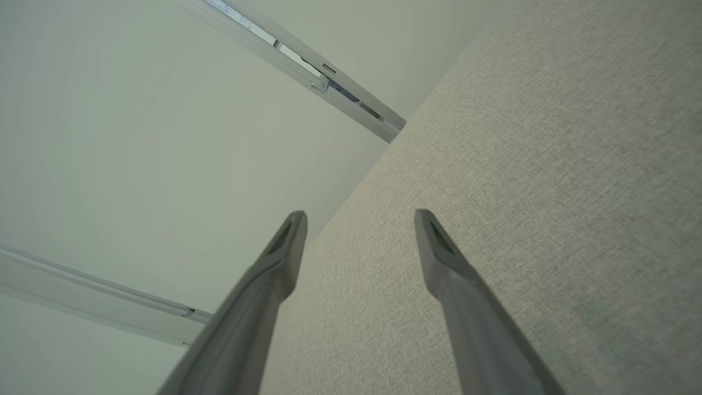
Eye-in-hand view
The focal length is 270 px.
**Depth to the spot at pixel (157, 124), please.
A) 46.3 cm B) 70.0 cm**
B)

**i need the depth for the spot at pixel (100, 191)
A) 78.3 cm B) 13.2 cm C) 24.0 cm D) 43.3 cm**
A)

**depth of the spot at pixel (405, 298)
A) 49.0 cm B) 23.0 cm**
B)

